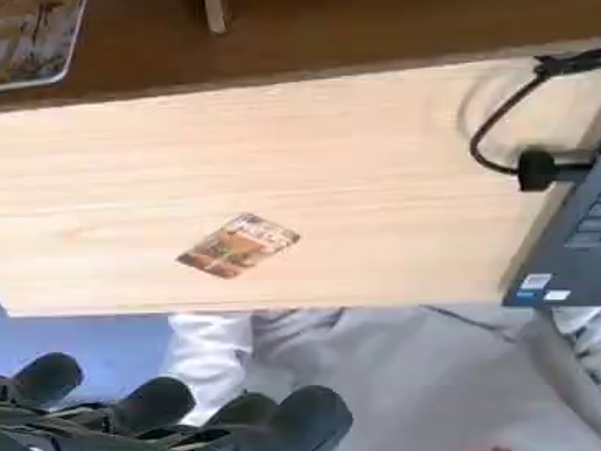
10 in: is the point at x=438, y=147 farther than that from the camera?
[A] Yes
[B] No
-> [A]
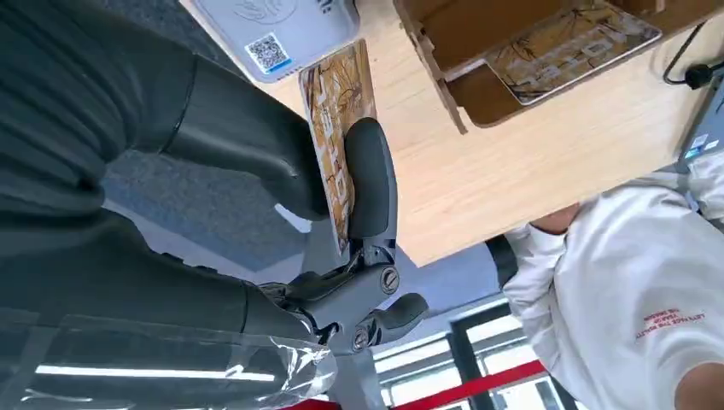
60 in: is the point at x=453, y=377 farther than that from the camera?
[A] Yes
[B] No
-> [A]
